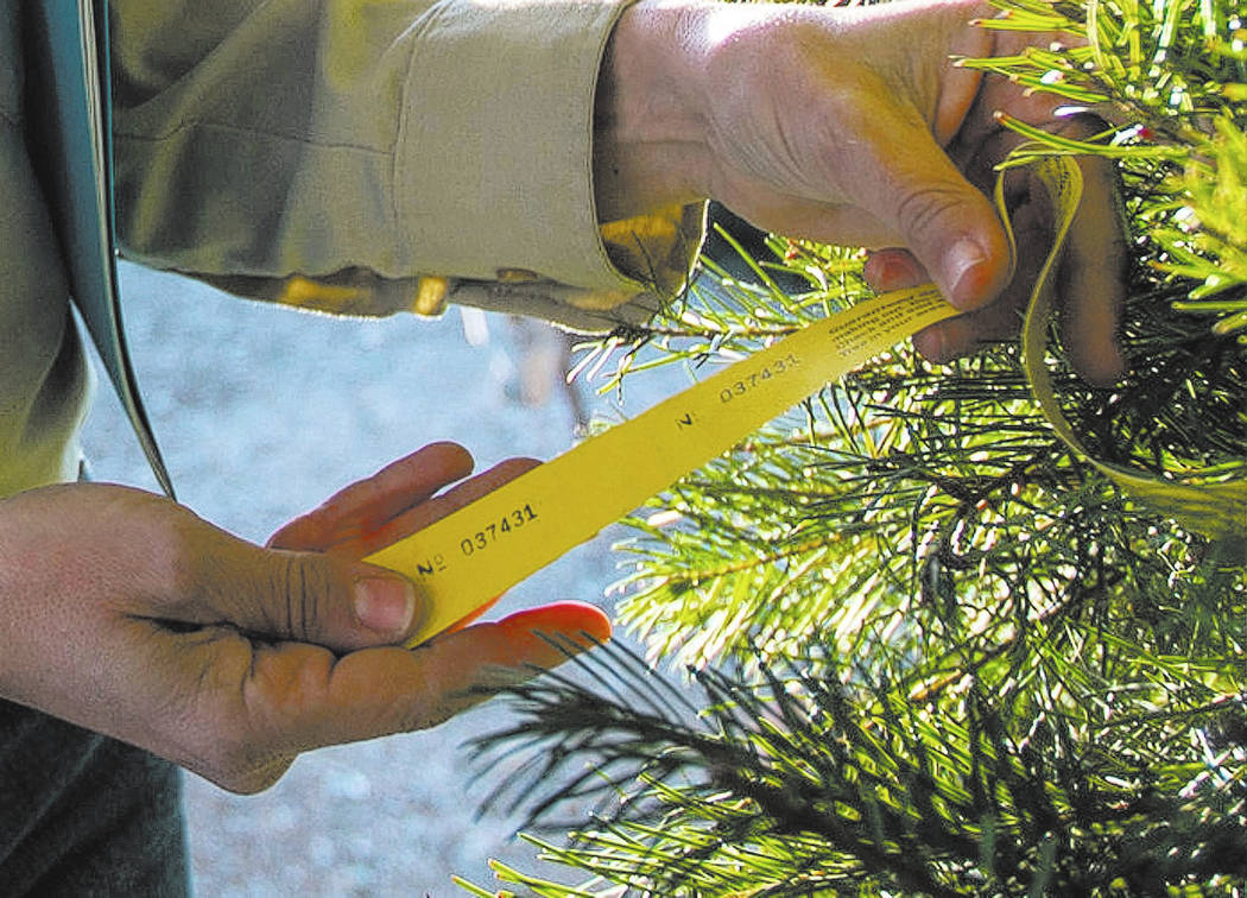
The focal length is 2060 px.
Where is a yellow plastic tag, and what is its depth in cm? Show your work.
Location: (641, 460)
Edge pixels: (422, 585), (936, 291)
Span in pixels = sqrt((936 - 422)^2 + (585 - 291)^2) = 592 px
True span: about 14.5 cm
Depth = focal length * true span / span in pixels = 2060 * 14.5 / 592 = 50.5 cm
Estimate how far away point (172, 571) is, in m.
0.49
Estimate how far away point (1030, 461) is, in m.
0.48
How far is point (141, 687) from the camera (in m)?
0.50
